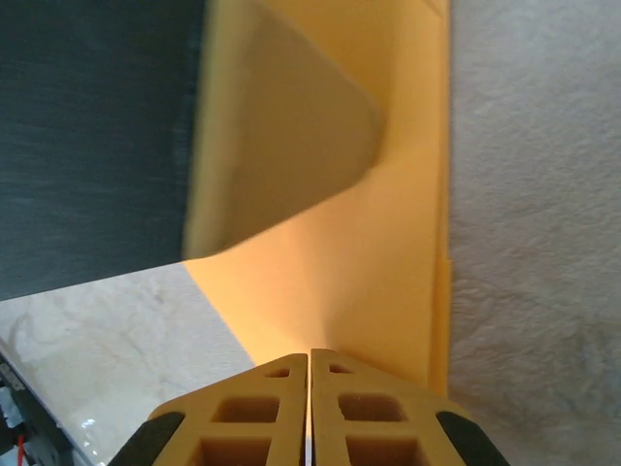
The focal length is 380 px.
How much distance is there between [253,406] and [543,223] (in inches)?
2.43

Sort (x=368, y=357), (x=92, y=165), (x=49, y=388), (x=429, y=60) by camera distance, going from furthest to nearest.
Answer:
1. (x=49, y=388)
2. (x=368, y=357)
3. (x=429, y=60)
4. (x=92, y=165)

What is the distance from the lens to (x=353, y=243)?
88 millimetres

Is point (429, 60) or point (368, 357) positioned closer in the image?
point (429, 60)

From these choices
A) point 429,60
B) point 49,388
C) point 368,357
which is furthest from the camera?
point 49,388

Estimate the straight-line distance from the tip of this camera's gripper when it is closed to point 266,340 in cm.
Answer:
2.7

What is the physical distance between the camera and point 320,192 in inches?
2.58

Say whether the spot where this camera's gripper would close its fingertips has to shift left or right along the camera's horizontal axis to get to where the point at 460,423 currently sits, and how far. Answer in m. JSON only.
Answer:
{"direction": "right", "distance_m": 0.024}

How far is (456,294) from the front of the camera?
0.077 m

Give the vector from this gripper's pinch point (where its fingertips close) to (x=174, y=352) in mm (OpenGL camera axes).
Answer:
(-55, -16, -61)

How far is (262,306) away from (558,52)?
0.091m

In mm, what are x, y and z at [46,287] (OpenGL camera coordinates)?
(-35, -8, -50)

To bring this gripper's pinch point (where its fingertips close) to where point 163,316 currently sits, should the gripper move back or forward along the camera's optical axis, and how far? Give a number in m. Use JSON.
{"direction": "forward", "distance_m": 0.058}

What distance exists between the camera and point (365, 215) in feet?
0.275

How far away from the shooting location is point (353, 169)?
0.232ft

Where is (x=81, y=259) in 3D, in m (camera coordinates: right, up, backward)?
(-0.030, -0.004, -0.050)

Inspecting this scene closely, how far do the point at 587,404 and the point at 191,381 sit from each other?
0.132m

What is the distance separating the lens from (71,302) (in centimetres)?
21.2

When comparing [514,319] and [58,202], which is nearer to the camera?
[58,202]

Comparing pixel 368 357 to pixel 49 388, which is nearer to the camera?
pixel 368 357

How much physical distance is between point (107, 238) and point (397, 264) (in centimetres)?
5.6

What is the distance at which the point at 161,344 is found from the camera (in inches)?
6.26

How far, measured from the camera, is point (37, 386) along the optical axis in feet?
1.025

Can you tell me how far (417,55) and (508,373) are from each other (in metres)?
0.063

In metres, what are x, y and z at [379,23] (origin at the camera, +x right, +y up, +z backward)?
(0.013, 0.039, -0.071)

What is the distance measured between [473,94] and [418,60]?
12 millimetres

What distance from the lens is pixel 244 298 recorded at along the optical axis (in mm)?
118
